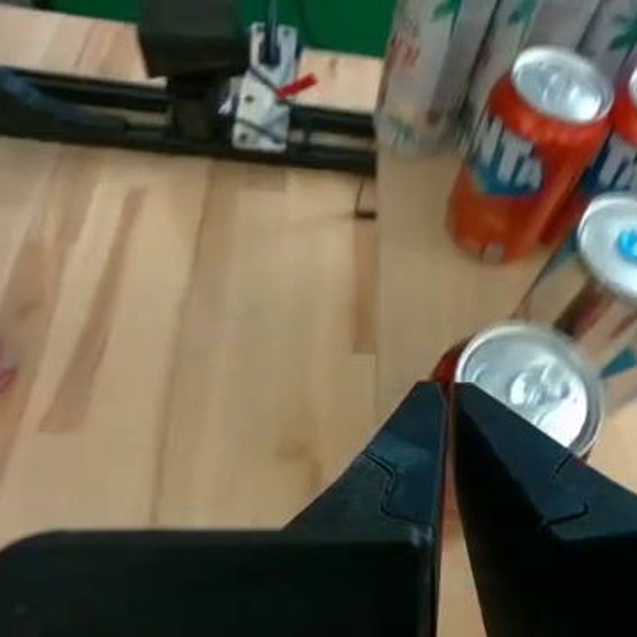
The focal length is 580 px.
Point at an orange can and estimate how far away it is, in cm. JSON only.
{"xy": [542, 126], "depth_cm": 28.3}
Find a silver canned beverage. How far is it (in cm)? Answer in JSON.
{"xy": [616, 275], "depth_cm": 22.1}
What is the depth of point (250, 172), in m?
0.568
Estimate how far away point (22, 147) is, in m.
0.532
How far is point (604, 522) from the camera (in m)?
0.059
